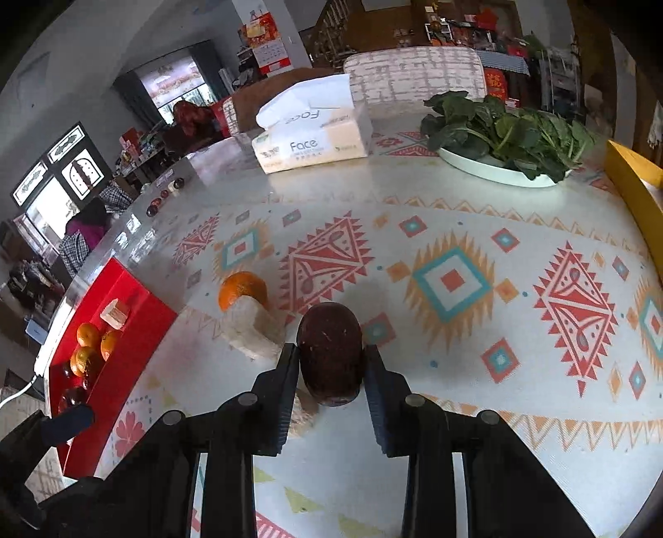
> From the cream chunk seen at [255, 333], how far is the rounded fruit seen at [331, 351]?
1.8 inches
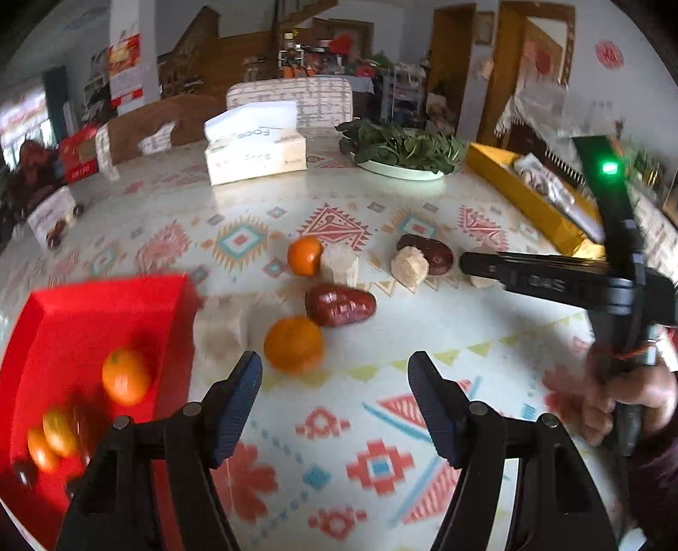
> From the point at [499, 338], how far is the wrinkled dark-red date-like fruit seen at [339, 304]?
5.3 inches
